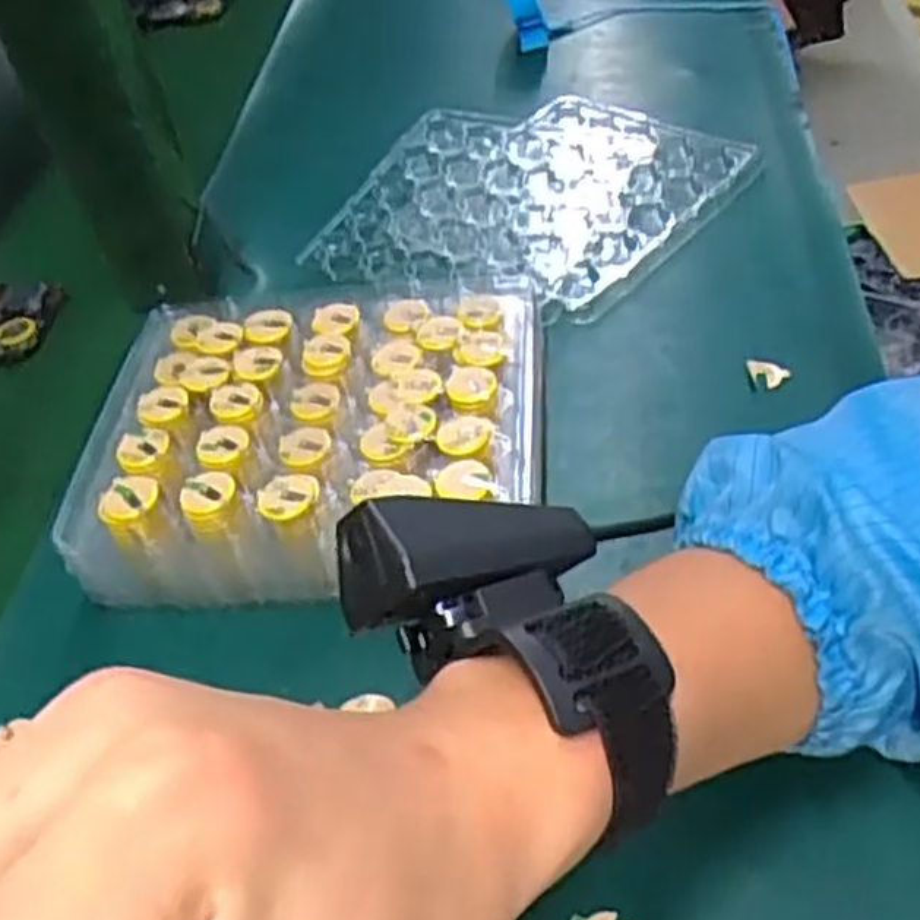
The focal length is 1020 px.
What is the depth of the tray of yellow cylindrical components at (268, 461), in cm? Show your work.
Edge pixels: (54, 518), (545, 483)
Real size ≈ 20.4 cm
Size in the image = √((545 − 54)² + (518 − 483)²) = 492 px
Depth = focal length × real size / size in the image = 1020 × 20.4 / 492 = 42.3 cm
